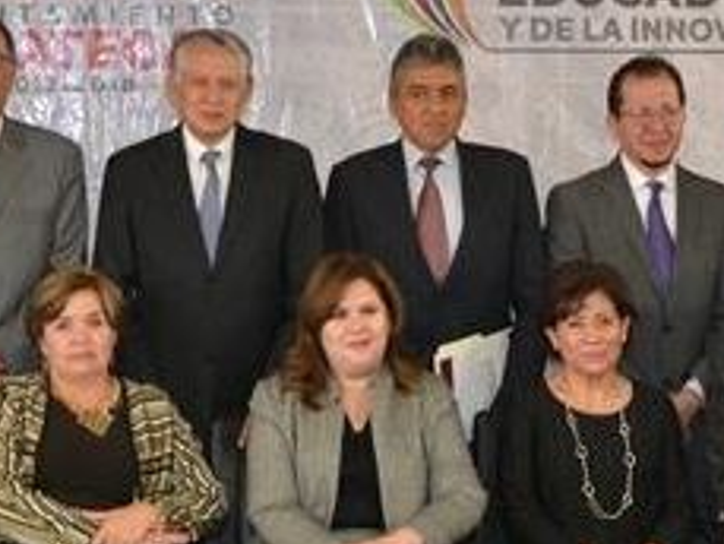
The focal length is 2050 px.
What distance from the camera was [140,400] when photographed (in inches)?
151

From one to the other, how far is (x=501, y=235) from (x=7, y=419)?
1305 mm

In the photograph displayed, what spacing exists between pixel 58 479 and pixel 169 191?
3.01 ft

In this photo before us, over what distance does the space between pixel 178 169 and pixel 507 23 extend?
5.15ft

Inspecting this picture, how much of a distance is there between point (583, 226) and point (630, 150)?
0.77ft

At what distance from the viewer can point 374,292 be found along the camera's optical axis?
3832 millimetres

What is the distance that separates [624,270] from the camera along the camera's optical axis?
14.8 feet

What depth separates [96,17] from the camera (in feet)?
18.5

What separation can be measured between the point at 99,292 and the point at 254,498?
1.57 ft

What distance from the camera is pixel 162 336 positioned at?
4.44 metres

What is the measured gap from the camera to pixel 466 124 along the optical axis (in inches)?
226

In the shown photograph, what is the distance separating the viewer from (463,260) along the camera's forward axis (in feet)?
14.8

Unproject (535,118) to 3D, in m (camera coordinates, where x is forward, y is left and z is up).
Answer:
(5.76, -0.49, 0.43)

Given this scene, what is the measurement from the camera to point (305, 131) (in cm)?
570

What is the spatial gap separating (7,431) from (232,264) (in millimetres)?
848

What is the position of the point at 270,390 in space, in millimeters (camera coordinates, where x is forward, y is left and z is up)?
(3880, 174, -225)

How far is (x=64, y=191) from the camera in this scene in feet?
14.9

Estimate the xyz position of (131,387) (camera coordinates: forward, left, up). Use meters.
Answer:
(3.85, 0.44, -0.22)
